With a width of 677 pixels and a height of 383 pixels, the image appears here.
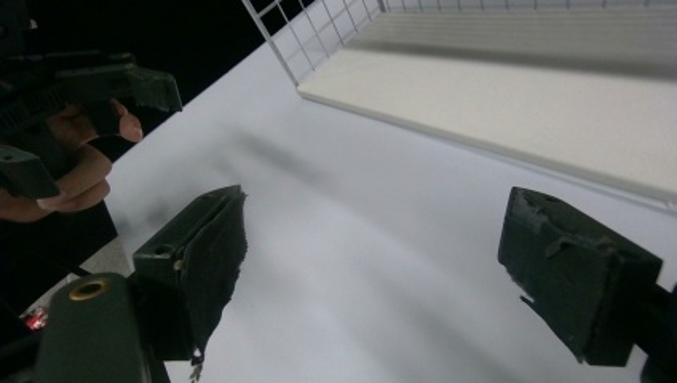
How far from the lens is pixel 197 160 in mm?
409

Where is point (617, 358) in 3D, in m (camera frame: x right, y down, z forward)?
(0.054, 0.033, 0.067)

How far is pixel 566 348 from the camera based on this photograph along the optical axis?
0.151 meters

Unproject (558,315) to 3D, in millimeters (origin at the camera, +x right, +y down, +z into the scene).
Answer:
(48, 27, 75)

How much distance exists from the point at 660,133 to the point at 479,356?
0.151 m

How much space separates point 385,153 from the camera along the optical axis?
0.922 feet

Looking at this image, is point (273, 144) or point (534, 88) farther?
point (273, 144)

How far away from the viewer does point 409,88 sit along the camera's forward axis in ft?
0.989

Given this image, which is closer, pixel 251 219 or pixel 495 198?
pixel 495 198

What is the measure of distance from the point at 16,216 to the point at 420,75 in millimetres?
352

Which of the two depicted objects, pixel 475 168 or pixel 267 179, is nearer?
pixel 475 168

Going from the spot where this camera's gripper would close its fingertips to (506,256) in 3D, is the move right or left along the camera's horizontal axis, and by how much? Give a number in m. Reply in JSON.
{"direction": "right", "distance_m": 0.037}

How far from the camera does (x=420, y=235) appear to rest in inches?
8.63

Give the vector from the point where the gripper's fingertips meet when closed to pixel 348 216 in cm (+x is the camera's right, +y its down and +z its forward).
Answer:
(-0.1, 1.2, 14.2)

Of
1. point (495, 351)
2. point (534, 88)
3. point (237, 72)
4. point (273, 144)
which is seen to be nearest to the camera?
point (495, 351)

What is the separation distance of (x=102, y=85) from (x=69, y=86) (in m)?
0.019

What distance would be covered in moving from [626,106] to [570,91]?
33 mm

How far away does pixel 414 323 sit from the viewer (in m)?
0.186

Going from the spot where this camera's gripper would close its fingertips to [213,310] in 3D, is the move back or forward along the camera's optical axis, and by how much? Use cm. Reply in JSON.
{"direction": "back", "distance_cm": 3.7}

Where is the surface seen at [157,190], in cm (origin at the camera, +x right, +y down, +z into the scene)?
(-21.1, 0.0, 40.4)

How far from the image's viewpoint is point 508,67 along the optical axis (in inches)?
10.44

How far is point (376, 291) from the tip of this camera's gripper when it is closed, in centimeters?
11.0

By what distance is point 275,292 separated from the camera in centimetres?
23.8

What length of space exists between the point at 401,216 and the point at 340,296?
0.066 metres

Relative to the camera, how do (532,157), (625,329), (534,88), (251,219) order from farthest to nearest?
(251,219)
(534,88)
(532,157)
(625,329)

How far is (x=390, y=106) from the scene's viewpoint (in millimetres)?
297

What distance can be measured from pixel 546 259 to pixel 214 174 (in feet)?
1.135
